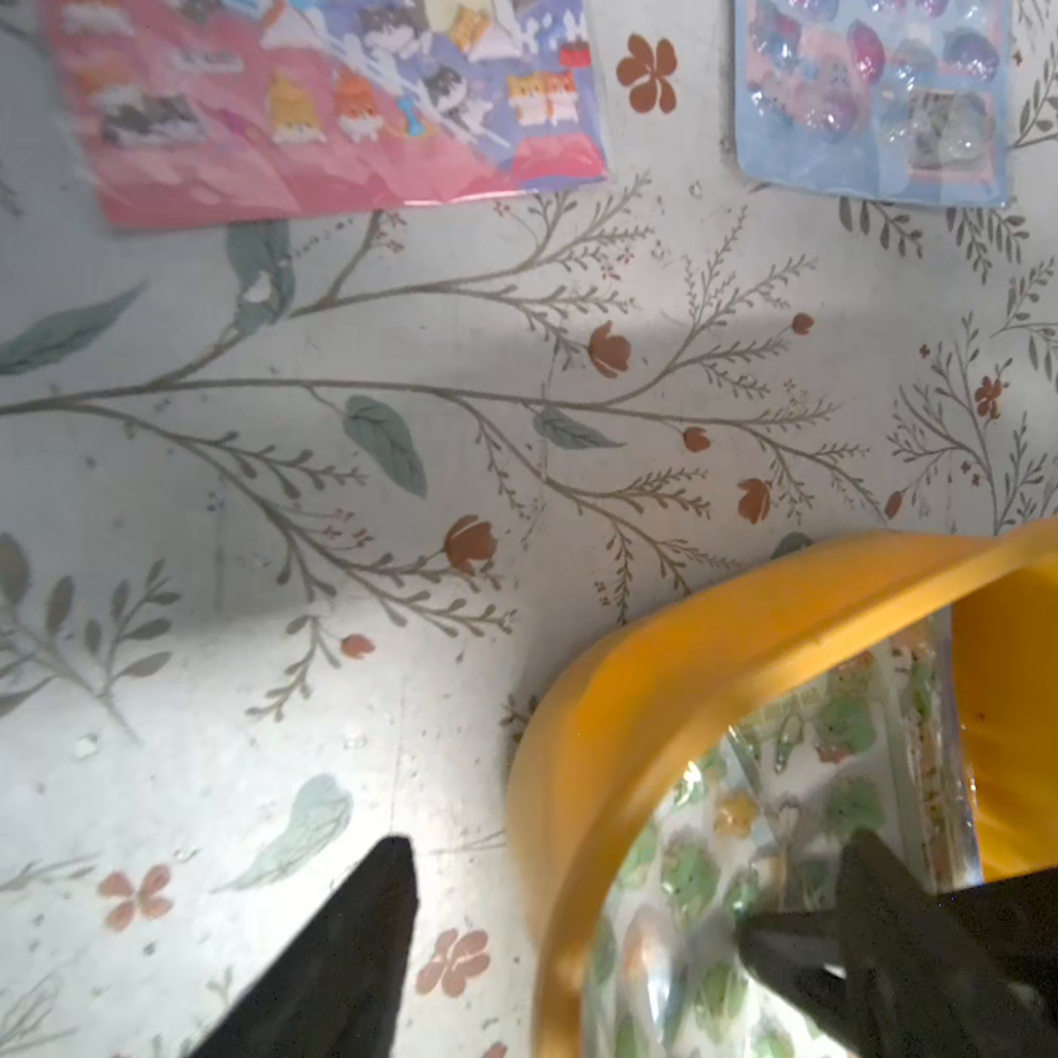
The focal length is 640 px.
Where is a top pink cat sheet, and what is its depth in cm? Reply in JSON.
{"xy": [290, 71], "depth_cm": 11.8}
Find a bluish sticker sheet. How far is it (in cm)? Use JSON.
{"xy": [875, 15], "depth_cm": 17.4}
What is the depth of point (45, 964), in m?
0.117
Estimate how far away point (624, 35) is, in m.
0.145
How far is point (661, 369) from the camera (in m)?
0.158
